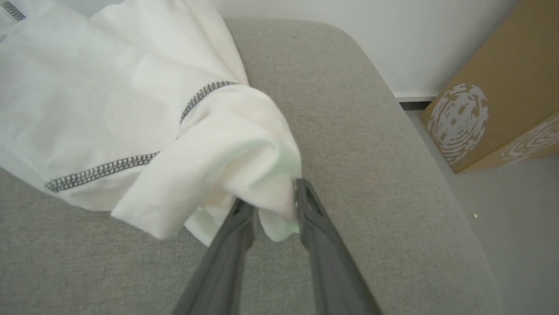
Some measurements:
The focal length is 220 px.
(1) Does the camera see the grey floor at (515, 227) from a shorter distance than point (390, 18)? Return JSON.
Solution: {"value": false}
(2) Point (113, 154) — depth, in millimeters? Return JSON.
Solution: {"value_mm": 132}
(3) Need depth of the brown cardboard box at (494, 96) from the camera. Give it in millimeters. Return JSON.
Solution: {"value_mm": 514}
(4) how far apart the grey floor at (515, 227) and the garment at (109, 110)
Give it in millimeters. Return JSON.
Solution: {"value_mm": 930}
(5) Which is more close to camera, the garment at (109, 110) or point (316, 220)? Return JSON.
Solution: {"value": "point (316, 220)"}
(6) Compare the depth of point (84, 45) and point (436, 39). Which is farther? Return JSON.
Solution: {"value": "point (436, 39)"}
